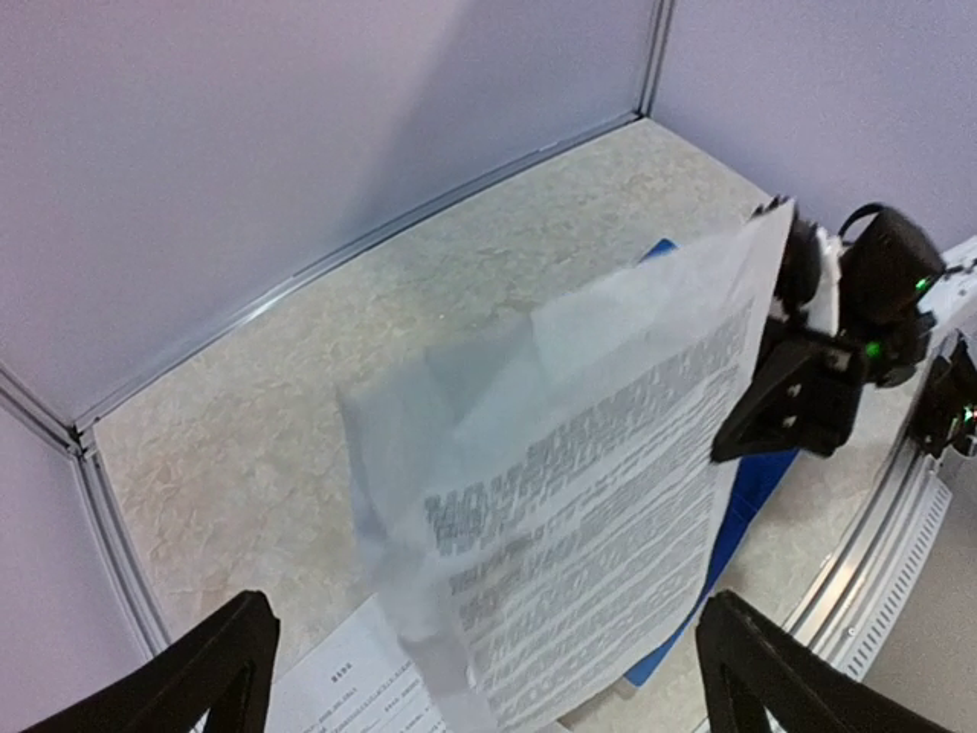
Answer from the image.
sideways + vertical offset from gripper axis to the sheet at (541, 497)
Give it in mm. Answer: Right 18 mm, down 23 mm.
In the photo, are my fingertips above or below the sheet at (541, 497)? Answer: Below.
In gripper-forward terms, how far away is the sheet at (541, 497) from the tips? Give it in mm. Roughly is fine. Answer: 69 mm.
